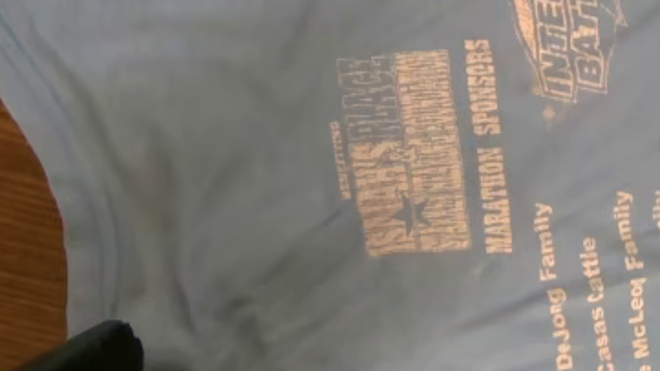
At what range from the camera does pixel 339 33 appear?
0.253 m

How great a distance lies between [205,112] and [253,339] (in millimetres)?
97

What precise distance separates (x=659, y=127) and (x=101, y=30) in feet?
0.783

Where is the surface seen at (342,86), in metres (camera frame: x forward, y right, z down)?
(0.255, 0.006, -0.042)

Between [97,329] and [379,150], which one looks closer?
[97,329]

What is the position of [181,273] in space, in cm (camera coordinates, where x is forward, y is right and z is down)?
(26.1, -5.9, 3.6)

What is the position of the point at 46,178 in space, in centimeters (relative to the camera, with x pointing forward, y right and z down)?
(26.0, -11.2, -0.4)

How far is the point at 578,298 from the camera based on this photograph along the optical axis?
25.5cm

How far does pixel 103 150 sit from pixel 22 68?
44 mm

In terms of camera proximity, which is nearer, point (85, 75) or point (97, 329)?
point (97, 329)

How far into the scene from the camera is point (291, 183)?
0.261m

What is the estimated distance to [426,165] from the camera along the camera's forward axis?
258 millimetres

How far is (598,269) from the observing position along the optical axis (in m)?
0.253

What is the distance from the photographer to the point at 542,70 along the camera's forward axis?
25.1 centimetres

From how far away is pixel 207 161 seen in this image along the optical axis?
26.0 centimetres

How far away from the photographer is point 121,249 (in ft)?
0.865

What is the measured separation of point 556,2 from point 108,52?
19.0cm

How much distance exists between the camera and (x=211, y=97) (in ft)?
0.840

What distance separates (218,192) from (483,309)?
12.5cm

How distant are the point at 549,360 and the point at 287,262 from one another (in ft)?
0.408

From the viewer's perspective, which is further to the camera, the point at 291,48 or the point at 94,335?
the point at 291,48
